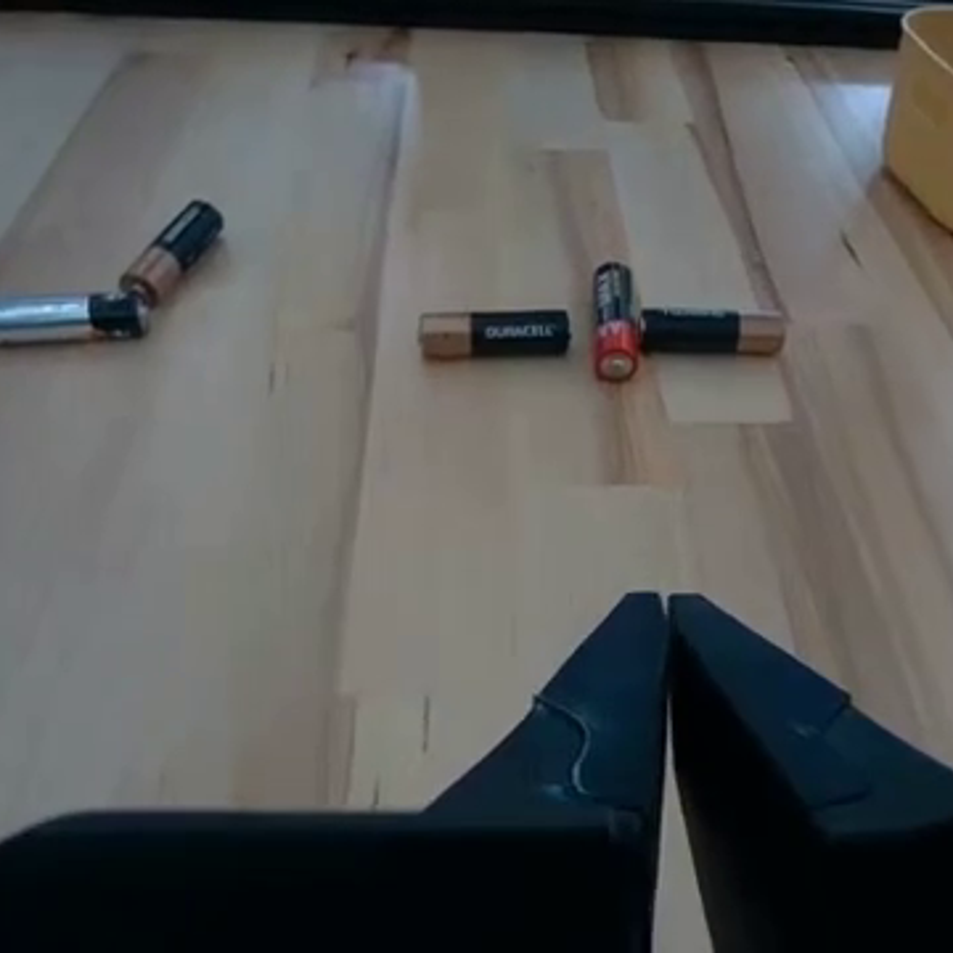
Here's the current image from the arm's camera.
- If the silver battery at <41, 318> were slid right in the camera's view with the gripper held still, would the two get closer?
- yes
- Should someone behind the camera, looking the same way, grab the silver battery at <41, 318> with their left or right hand if they want to reach across their body?
- right
- Would the copper-tipped battery at <152, 279> sit on the left once the photo is rotated through 180 degrees?
- no
- If the gripper is at the image centre, which way, right or left, must it move in the image to reach the copper-tipped battery at <152, 279>?
- left
